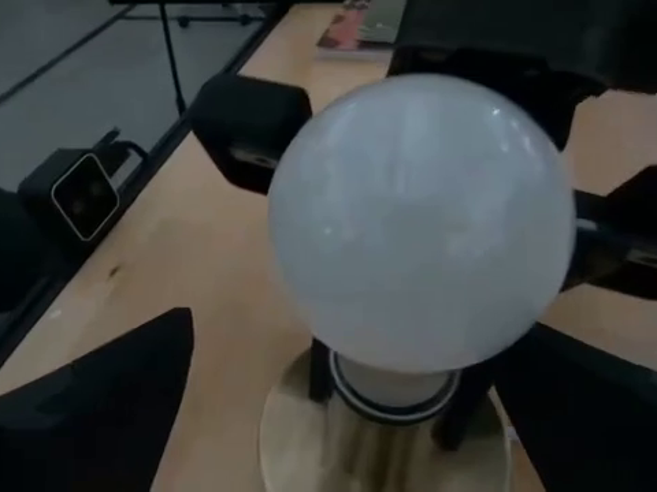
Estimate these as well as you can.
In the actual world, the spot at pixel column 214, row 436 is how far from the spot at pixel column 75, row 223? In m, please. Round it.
about 0.16 m

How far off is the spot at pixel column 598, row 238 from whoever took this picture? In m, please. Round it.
about 0.14 m

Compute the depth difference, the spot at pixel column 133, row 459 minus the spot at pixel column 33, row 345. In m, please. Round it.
about -0.15 m

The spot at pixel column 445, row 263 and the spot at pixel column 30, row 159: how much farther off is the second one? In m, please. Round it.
about 1.65 m

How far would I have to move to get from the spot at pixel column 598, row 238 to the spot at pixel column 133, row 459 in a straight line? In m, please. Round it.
about 0.14 m

